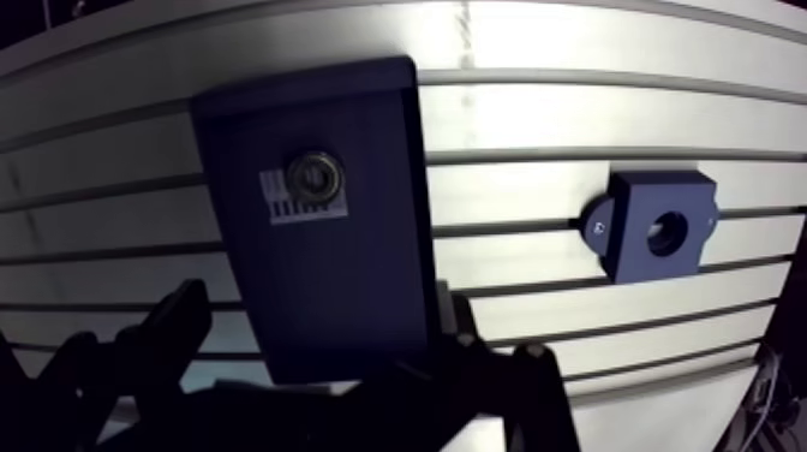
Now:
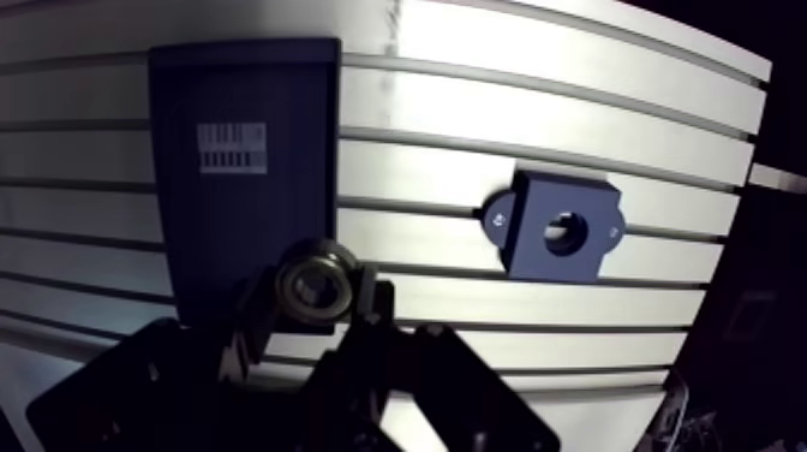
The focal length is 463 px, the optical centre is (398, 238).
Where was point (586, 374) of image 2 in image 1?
[684, 361]
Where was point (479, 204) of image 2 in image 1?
[576, 214]
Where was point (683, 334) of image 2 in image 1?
[772, 306]
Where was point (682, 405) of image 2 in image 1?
[773, 374]
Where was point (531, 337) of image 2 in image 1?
[632, 335]
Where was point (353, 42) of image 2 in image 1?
[425, 58]
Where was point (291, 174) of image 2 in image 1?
[375, 212]
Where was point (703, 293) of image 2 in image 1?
[789, 264]
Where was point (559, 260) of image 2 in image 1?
[661, 260]
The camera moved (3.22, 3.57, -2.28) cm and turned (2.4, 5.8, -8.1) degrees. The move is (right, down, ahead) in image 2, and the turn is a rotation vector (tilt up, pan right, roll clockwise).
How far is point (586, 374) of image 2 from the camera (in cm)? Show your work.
Match in image 1: (684, 361)
Lens distortion: too large to triangulate
Depth ≈ 41.2 cm
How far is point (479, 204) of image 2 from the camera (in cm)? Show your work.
Match in image 1: (576, 214)
Lens distortion: too large to triangulate
Depth ≈ 33.0 cm
